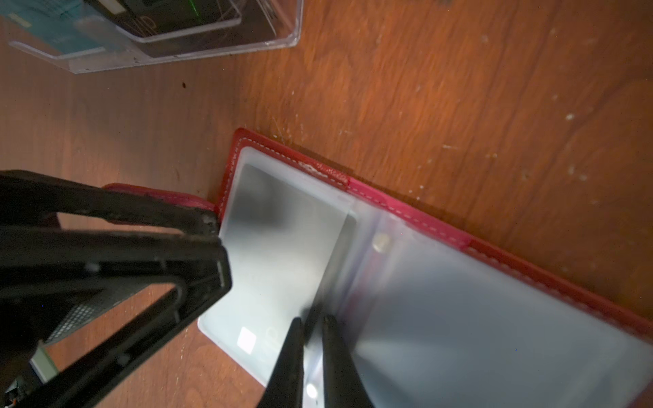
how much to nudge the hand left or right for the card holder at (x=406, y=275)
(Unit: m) right: 0.033 meters
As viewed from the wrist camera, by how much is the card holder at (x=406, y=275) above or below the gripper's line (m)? up: 0.030 meters
